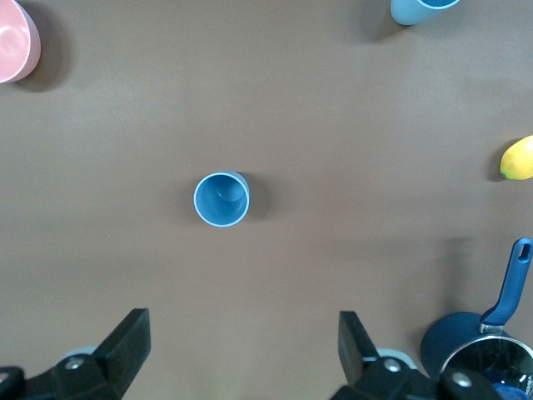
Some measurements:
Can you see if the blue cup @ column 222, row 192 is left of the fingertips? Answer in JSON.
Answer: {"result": true}
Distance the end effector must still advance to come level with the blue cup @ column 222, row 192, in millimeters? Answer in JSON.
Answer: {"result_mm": 396}
